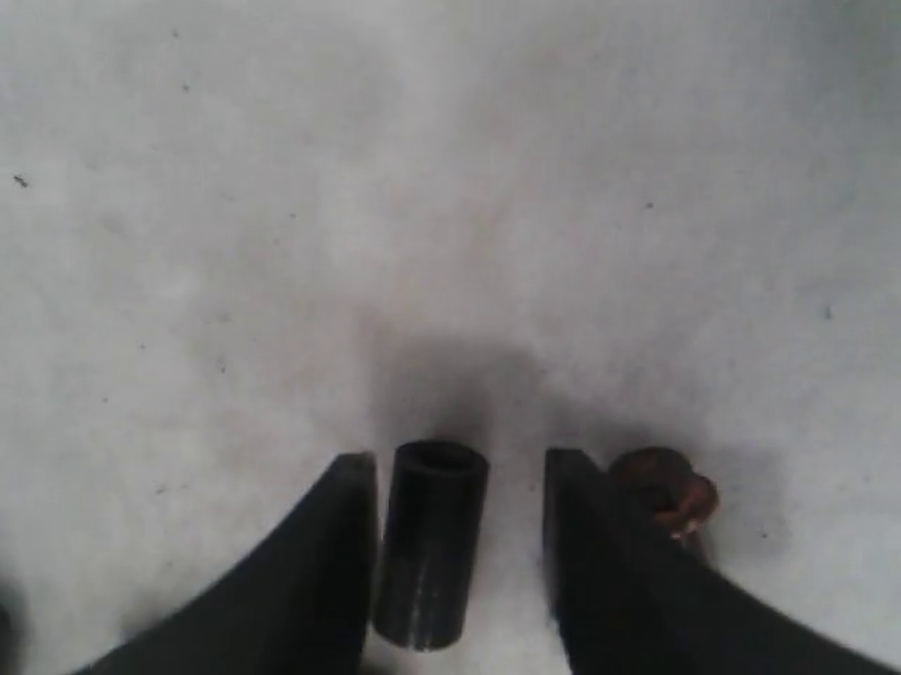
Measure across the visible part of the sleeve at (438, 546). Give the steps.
Physical span ≈ 1.7 cm
Edges: (384, 538), (475, 552)
Apparent span = √((475 - 384)² + (552 - 538)²) = 92 px
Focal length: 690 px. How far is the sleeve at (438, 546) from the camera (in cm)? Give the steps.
Distance = focal length × physical span / apparent span = 690 × 1.7 / 92 = 12.8 cm
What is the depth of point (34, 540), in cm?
16.0
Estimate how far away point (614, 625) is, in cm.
8.1
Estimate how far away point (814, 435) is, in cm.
13.5
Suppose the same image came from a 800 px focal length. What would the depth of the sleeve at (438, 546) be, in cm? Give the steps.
Distance = focal length × physical span / apparent span = 800 × 1.7 / 92 = 14.8 cm
